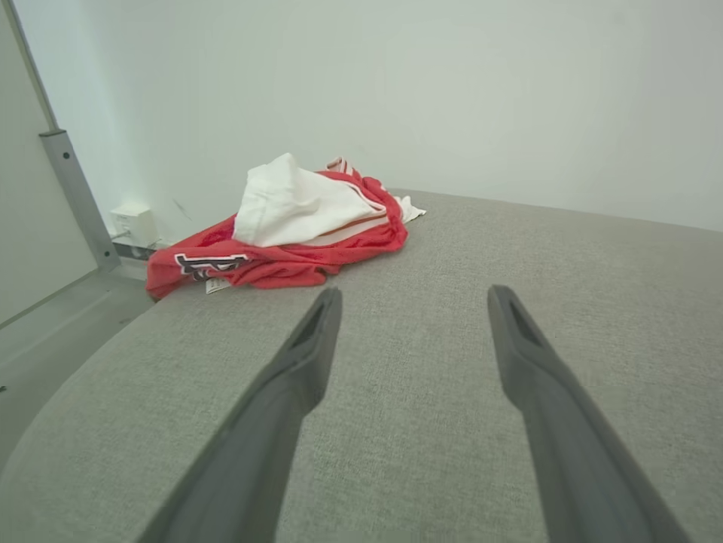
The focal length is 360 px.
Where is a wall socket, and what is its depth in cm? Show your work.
Location: (134, 221)
Opposite edges: (131, 204), (138, 246)
Apparent size = sqrt((138 - 131)^2 + (246 - 204)^2) = 43 px
Real size: about 10.1 cm
Distance = focal length * real size / apparent size = 360 * 10.1 / 43 = 84.6 cm
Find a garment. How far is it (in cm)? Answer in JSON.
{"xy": [294, 265], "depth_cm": 29.8}
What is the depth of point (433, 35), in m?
0.575
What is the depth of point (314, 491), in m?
0.187
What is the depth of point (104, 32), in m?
0.690
